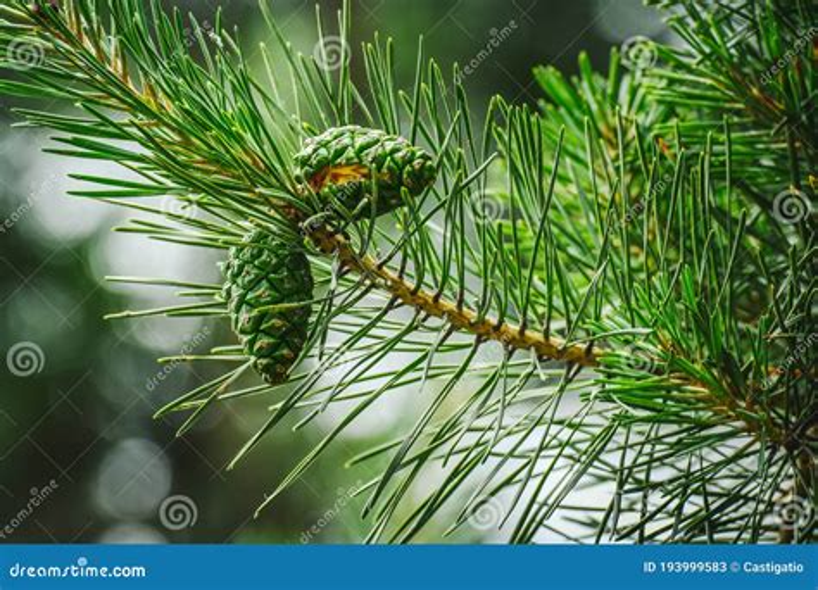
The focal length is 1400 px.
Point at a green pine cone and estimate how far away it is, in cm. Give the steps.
Location: (263, 290)
Endpoints: (261, 230), (276, 382)
Span in the image = √((276 - 261)² + (382 - 230)²) = 153 px
True span ≈ 4.4 cm
Depth = focal length × true span / span in the image = 1400 × 4.4 / 153 = 40.3 cm
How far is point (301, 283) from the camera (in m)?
0.41
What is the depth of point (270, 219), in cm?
39.6
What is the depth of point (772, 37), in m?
0.50
